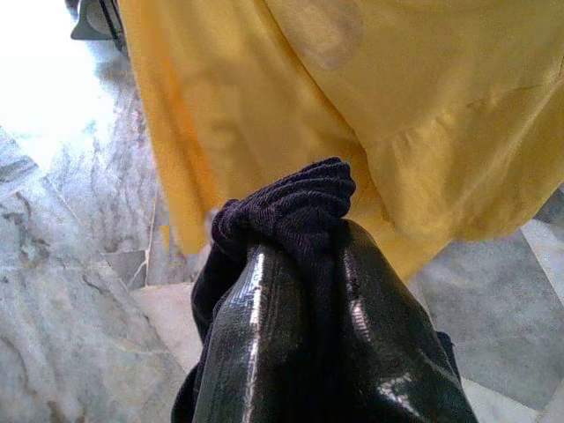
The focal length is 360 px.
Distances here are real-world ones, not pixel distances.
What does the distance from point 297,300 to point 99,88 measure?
51.26 inches

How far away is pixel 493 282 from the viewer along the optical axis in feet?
2.627

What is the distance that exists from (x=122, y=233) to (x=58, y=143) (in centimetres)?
39.0

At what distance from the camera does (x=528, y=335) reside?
2.420 feet

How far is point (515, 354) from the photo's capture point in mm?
717

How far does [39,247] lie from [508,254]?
43.86 inches

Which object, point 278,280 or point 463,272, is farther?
point 463,272

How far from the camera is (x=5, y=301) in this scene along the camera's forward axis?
0.760m

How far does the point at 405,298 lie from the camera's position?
0.063 metres

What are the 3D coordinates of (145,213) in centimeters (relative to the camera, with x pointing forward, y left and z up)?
(88.3, 34.4, -0.8)

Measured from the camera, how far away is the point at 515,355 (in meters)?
0.716

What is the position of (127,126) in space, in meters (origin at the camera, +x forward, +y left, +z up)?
(1.048, 0.464, 0.250)

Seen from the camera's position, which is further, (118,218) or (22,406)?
(118,218)

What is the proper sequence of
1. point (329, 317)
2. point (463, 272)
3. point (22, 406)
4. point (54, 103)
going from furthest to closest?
point (54, 103), point (463, 272), point (22, 406), point (329, 317)

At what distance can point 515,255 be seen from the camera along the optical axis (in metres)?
0.840

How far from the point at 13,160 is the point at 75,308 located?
1.654 feet

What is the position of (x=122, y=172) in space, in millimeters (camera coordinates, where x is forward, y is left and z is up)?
(954, 436, 103)

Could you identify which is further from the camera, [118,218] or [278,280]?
[118,218]

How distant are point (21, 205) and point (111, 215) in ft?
0.770

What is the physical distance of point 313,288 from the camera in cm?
6.5

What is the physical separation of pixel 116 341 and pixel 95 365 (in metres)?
0.055

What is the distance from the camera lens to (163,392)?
67.4 centimetres

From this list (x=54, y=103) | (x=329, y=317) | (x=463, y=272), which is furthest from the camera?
(x=54, y=103)
